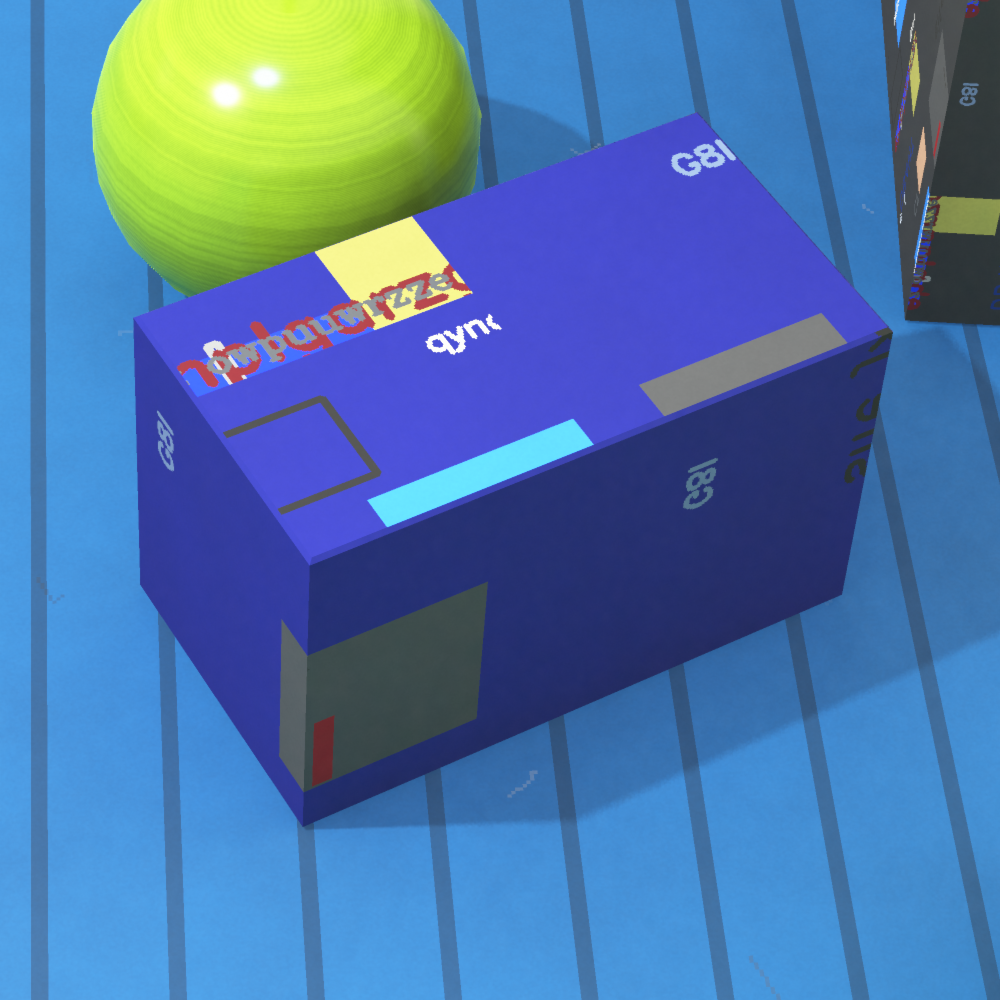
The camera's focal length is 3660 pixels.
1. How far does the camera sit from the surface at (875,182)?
~0.770 m
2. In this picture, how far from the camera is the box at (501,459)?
~0.613 m
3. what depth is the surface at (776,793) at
~0.661 m
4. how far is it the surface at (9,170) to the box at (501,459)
~0.187 m
